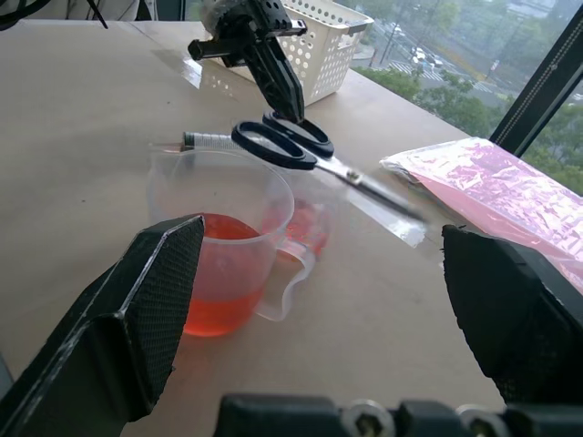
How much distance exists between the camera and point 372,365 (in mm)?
255

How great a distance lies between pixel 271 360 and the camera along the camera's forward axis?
0.243 m

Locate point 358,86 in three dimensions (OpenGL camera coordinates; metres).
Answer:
(0.143, 0.263, -0.721)

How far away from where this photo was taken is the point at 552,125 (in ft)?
2.835

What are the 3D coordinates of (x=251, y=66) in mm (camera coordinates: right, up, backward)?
(-32, 137, -325)

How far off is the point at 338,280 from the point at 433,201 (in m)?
0.203

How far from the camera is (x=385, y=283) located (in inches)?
12.65

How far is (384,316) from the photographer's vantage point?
293 mm

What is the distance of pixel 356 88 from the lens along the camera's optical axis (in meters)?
0.707

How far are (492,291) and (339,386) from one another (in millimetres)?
188

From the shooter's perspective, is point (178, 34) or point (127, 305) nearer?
point (127, 305)

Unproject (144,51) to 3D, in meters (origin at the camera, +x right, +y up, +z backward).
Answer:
(-0.240, 0.279, -0.601)

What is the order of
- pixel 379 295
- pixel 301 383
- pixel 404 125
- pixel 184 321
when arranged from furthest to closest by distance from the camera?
pixel 404 125 → pixel 379 295 → pixel 301 383 → pixel 184 321

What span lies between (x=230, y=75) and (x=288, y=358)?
497 millimetres

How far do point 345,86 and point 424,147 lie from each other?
8.67 inches

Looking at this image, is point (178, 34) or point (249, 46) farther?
point (178, 34)

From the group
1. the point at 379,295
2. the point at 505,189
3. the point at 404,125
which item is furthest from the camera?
the point at 404,125

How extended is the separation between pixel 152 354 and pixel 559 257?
42.4 centimetres

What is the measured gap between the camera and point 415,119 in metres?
0.653

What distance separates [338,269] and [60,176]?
270 mm

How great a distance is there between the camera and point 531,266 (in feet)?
0.230

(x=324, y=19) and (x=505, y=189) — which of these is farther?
(x=324, y=19)

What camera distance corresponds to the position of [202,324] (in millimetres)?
244
